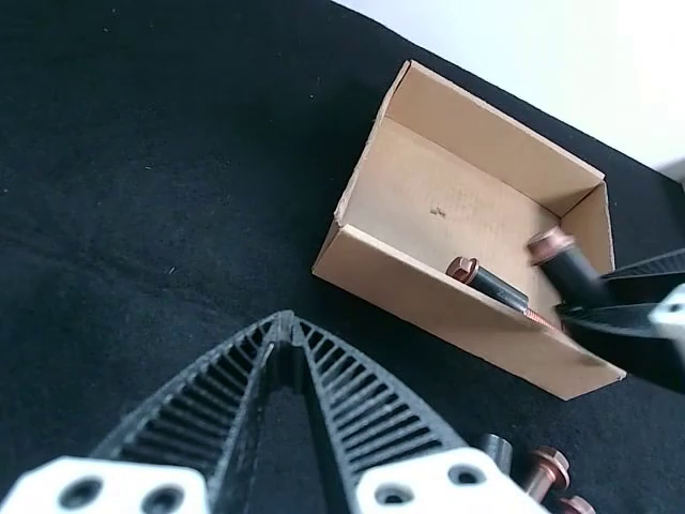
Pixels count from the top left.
Compute the depth of the point at [338, 451] in camera coordinates. Give it in centimeters.
8.4 cm
How far away from the viewer does the point at [331, 353] sit, in centimeters?
10.8 cm
Which is closer: the box at [451, 193], the point at [100, 459]?
The point at [100, 459]
distance from the point at [56, 384] to the box at [451, 193], in centimeters?
25.8 cm
What is the distance between the camera and the point at [36, 176], in centimeters?
22.0 cm
